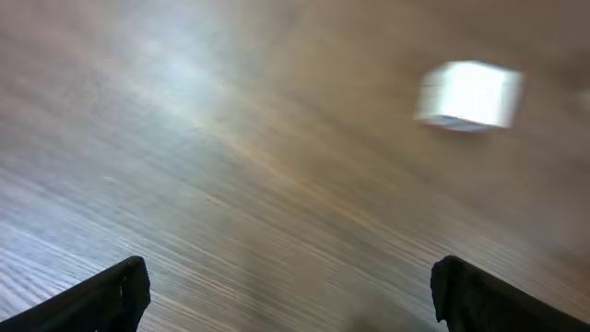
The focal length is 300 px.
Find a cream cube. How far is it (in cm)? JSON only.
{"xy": [472, 88], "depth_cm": 15.3}
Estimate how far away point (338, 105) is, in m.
0.179
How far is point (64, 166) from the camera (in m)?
0.173
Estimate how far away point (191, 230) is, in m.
0.176
